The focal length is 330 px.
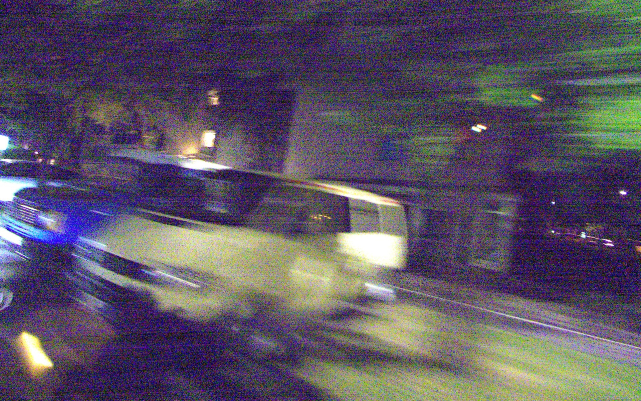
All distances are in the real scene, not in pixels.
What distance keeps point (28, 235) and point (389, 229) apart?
5.50 metres

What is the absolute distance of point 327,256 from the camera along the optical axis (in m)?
3.97

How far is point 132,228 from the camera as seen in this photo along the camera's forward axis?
3.00 metres

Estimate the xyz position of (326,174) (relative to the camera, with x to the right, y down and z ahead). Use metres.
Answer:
(0.24, -1.68, 16.63)

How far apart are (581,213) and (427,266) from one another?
5239 millimetres

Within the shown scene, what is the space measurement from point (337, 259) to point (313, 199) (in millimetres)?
789

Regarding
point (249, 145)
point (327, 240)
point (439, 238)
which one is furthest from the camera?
point (249, 145)

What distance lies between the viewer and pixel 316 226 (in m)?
4.16

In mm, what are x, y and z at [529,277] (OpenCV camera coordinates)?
(9032, 2848, 14295)

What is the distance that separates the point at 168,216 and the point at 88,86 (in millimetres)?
9003

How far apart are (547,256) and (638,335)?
1432cm

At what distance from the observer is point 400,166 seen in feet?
48.2

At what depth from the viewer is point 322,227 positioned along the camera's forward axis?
12.8 ft

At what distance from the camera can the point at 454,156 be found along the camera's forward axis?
3.16 meters

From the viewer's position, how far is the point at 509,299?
27.6 feet

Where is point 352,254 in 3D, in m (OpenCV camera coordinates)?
(0.42, 0.60, 4.58)

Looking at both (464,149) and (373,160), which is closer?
(464,149)

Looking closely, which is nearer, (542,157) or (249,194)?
(542,157)

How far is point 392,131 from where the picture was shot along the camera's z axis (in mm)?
4427

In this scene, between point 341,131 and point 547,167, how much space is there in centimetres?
254

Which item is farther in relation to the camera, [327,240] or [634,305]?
[634,305]

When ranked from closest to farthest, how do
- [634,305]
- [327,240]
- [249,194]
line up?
[327,240], [249,194], [634,305]

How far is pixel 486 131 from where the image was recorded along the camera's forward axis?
9.58ft
